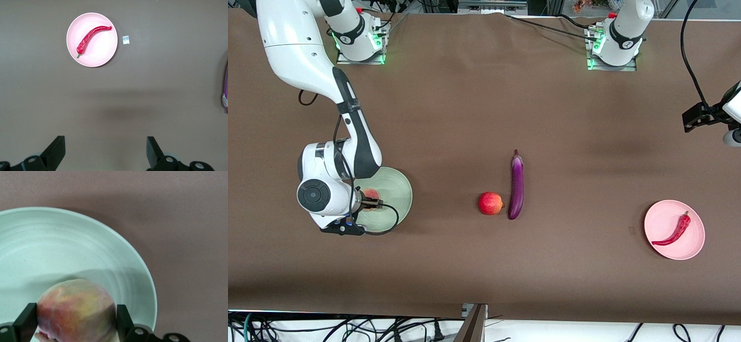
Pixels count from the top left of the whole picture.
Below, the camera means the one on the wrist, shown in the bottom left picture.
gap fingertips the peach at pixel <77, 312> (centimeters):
3.0
